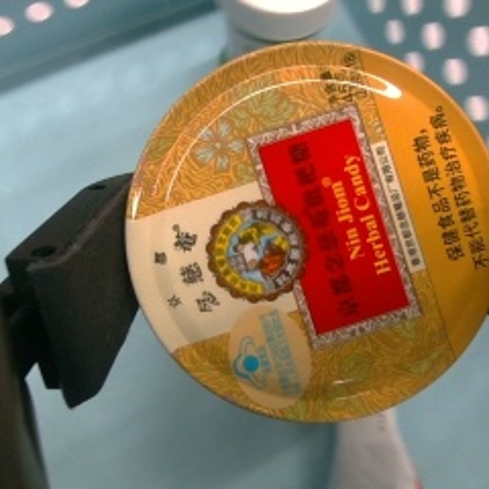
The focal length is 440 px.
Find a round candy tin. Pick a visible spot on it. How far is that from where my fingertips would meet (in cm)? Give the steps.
Where the fingertips would meet: pixel (296, 225), depth ~ 10.8 cm
Round candy tin: pixel (316, 208), depth ~ 7.5 cm
Ahead = object depth - fingertip depth = 7.5 - 10.8 = -3.3 cm
Right of the fingertips ~ 0.2 cm
Down from the fingertips ~ -0.1 cm
Straight-line distance = sqrt(ahead**2 + right**2 + down**2) = sqrt((-3.3)**2 + 0.2**2 + (-0.1)**2) = 3.3 cm
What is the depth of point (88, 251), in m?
0.070
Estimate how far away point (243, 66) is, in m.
0.074
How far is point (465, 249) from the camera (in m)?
0.075
